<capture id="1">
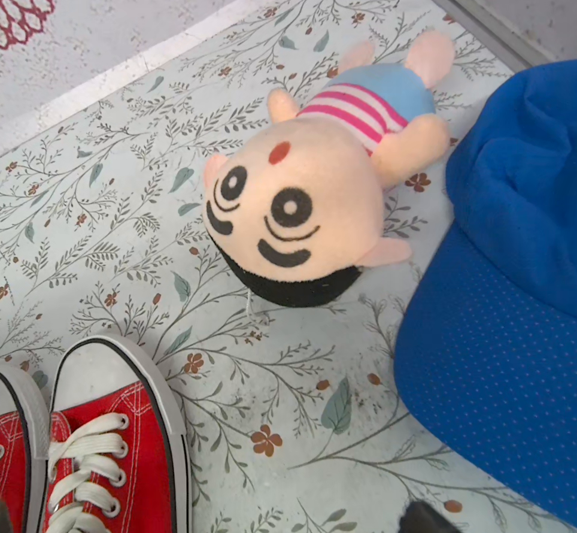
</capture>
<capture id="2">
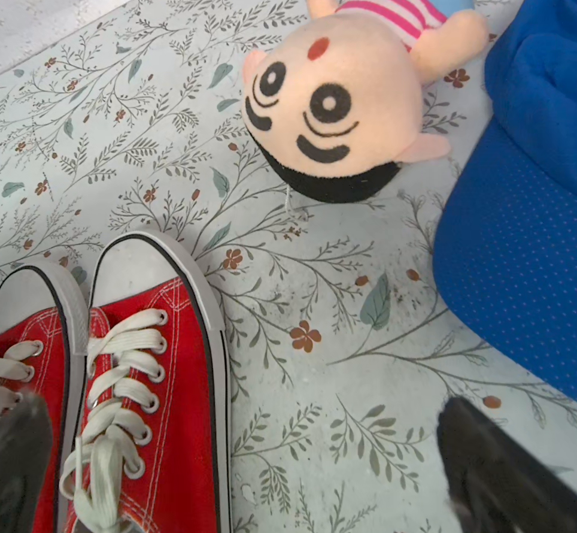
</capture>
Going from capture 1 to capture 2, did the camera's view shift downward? yes
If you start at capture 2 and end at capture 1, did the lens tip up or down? up
